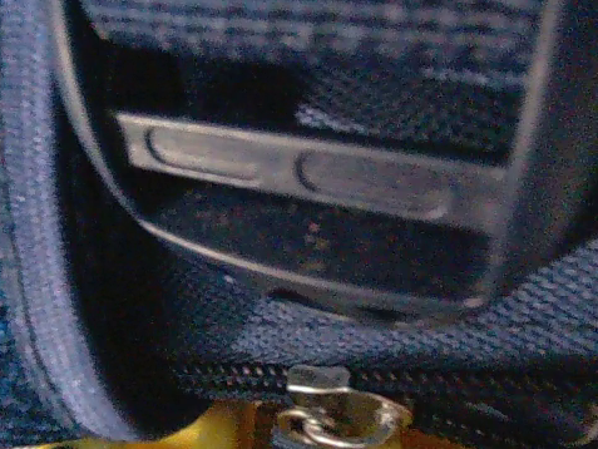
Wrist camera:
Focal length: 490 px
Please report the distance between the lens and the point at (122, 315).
60 mm.
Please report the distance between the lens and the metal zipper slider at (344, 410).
60 mm.
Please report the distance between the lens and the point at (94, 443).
65 mm.
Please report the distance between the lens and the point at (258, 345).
60 mm.
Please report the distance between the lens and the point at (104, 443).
65 mm.
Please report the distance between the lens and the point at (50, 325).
57 mm.
